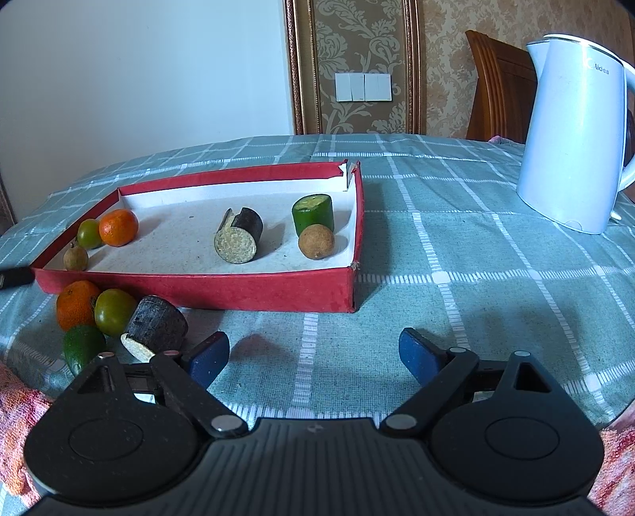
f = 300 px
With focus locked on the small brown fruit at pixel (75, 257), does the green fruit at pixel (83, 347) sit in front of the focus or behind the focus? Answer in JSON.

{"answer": "in front of the focus"}

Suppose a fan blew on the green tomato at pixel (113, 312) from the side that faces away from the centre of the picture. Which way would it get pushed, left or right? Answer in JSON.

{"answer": "right"}

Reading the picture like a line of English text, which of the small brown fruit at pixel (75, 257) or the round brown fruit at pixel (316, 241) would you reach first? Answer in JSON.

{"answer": "the small brown fruit"}

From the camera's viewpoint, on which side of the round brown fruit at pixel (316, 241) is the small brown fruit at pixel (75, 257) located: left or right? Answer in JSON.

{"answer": "left"}

